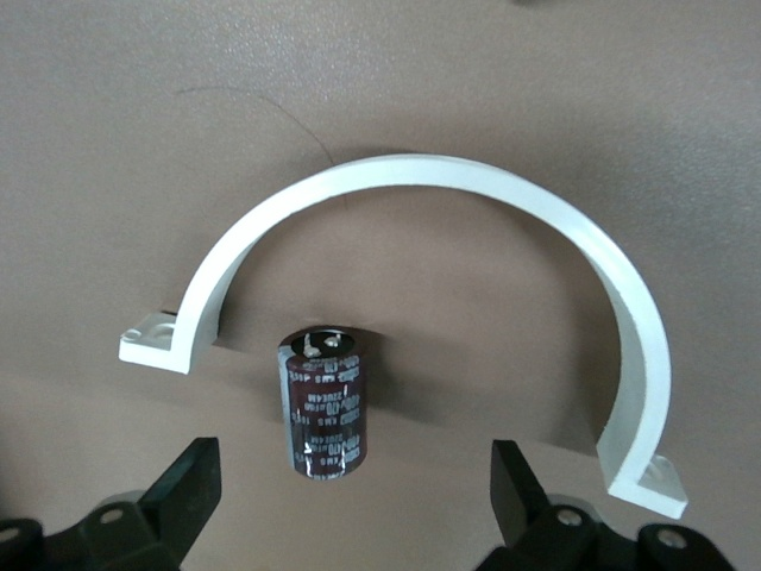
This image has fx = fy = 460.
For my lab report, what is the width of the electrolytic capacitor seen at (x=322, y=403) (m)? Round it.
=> 0.03 metres
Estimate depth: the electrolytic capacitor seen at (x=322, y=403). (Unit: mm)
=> 150 millimetres
